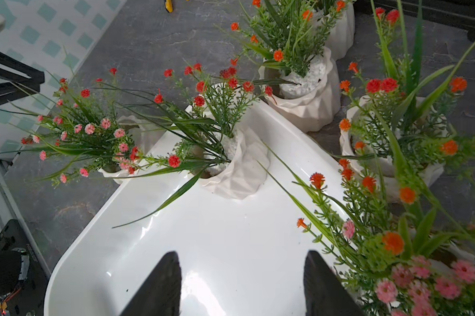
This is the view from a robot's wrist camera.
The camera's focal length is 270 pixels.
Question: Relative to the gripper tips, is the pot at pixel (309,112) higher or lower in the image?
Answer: higher

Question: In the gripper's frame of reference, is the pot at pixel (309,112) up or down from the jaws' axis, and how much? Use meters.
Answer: down: 0.037m

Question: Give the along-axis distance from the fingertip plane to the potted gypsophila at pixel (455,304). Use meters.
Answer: 0.019m

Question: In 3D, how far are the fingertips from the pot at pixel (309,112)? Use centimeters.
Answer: 22.5cm

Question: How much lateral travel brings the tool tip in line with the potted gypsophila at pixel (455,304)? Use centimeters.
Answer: right: 10.3cm

